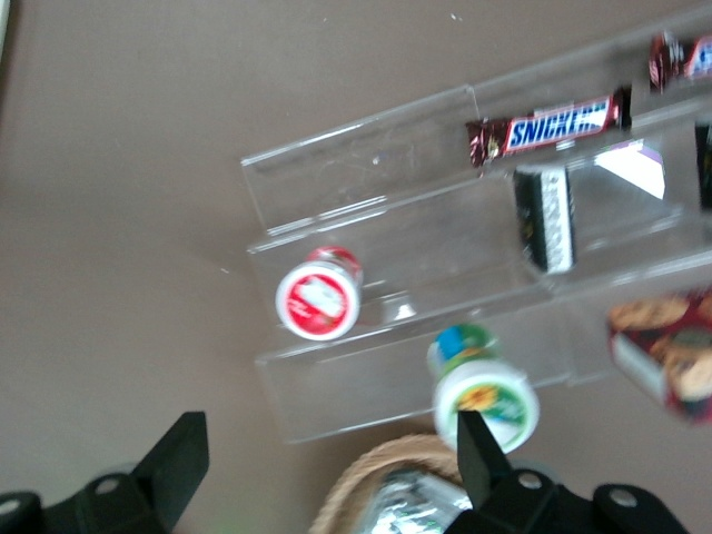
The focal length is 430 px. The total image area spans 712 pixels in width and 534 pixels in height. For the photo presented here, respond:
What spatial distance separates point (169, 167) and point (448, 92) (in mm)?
300

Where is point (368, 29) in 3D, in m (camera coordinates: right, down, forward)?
(0.007, -0.231, 0.413)

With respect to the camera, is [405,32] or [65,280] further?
[65,280]

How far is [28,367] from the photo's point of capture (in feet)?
1.719

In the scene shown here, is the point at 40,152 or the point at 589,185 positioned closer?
the point at 589,185

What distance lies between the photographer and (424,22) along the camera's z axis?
40.8 centimetres

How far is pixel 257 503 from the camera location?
1.802 ft

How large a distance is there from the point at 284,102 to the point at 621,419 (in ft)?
1.682

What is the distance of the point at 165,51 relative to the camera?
0.429 metres

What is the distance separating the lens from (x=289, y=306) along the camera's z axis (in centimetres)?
30.0

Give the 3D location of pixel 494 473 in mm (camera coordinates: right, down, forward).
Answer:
(33, 50, 104)

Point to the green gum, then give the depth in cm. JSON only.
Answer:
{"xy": [483, 401], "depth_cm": 24.2}

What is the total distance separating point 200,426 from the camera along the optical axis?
0.136 meters

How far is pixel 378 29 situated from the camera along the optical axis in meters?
0.412

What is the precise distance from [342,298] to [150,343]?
12.70 inches

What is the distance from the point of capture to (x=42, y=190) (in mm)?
471

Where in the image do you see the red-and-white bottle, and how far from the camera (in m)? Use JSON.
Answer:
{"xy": [318, 296], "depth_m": 0.297}

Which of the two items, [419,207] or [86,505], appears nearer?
[86,505]

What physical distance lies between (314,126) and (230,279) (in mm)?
191
